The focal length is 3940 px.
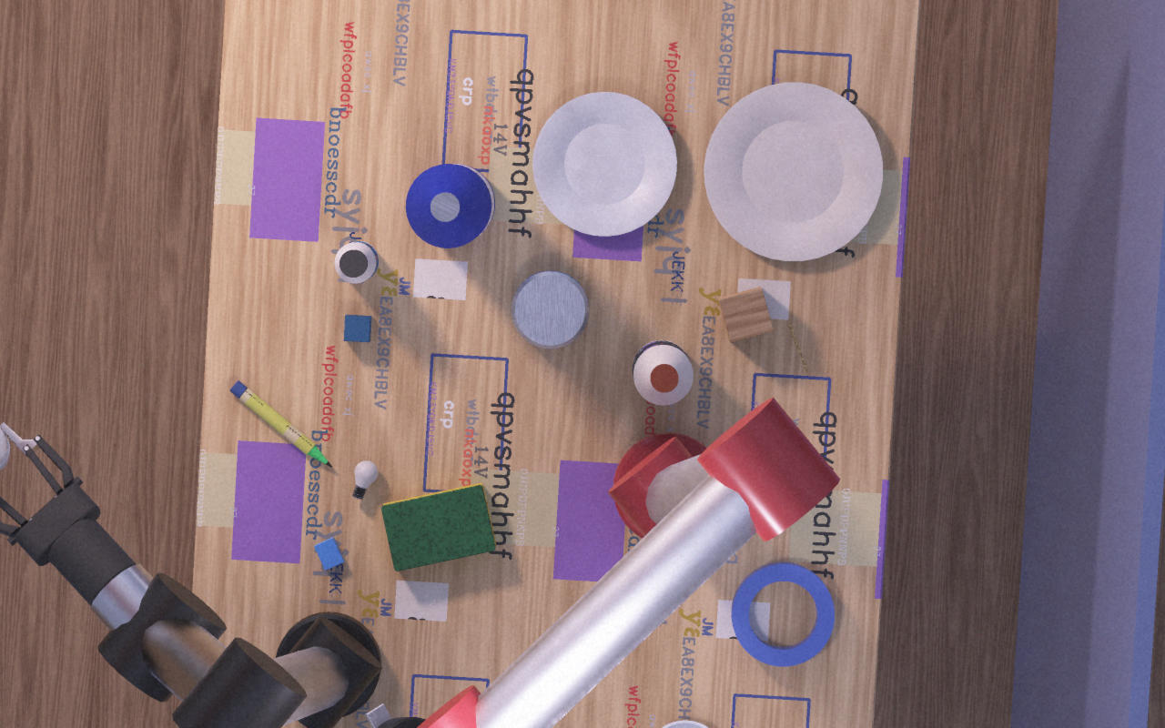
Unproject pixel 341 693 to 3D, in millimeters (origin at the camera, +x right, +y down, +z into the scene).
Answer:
(-256, 352, 4194)

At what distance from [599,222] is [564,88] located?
0.152m

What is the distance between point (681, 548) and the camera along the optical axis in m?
3.733

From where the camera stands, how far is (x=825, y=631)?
14.221ft

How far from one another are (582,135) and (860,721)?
718 mm

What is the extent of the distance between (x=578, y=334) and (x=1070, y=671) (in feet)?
2.671

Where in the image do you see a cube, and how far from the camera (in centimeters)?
(358, 328), 431.4 centimeters

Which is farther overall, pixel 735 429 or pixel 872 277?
pixel 872 277

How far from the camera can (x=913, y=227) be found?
5.258m

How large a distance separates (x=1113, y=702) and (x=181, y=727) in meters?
1.137

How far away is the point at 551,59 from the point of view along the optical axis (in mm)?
4326

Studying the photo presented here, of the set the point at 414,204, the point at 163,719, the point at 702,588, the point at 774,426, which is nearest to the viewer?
the point at 774,426

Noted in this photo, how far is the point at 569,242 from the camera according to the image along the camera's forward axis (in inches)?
170.74

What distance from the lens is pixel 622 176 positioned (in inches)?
170.42

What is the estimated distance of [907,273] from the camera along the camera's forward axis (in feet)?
17.261

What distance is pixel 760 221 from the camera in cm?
432.7

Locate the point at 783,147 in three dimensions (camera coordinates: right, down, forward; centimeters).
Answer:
(22.1, -23.8, 432.7)

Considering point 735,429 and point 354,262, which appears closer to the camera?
point 735,429
